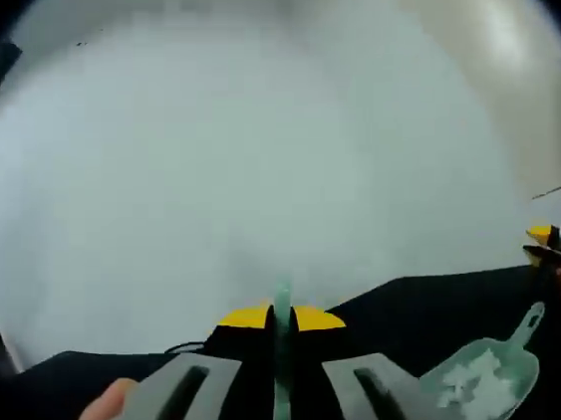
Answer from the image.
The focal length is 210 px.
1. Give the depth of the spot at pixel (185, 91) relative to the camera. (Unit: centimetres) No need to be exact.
60 cm
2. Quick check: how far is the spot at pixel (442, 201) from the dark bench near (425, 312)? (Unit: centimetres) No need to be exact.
32 cm
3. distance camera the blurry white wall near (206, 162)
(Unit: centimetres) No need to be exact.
57 cm
